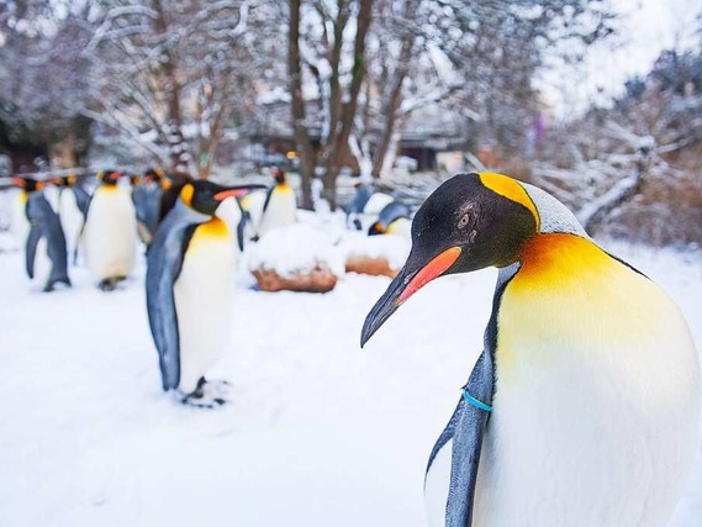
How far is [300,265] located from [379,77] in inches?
348

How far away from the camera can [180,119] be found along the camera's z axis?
8.82 metres

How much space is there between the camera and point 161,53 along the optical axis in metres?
7.15

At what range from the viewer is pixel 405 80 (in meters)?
10.3

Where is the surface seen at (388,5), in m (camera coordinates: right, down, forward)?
(0.52, -3.63, 6.87)

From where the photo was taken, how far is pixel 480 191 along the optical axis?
28.2 inches

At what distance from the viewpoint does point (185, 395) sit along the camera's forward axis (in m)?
1.98

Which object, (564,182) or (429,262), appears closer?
(429,262)

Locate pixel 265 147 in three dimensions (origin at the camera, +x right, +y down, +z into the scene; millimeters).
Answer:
(-2505, -3414, 14337)

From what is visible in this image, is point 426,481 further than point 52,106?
No

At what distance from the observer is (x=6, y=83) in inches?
435

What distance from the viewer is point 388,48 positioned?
830 centimetres

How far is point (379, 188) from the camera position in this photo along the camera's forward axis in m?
7.69

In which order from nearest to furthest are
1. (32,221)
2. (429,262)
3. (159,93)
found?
(429,262)
(32,221)
(159,93)

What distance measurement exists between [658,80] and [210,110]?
7.69m

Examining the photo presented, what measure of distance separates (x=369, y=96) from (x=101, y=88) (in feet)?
18.2

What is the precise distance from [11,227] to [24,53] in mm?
5014

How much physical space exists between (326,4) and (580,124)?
457 centimetres

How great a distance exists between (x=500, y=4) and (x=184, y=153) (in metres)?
5.70

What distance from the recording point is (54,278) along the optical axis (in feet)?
12.1

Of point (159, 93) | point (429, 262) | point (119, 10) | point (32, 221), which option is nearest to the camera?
point (429, 262)

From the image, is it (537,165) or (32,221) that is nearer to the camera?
(32,221)

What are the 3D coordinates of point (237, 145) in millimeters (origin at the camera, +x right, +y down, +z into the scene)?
(-3450, -3602, 14805)
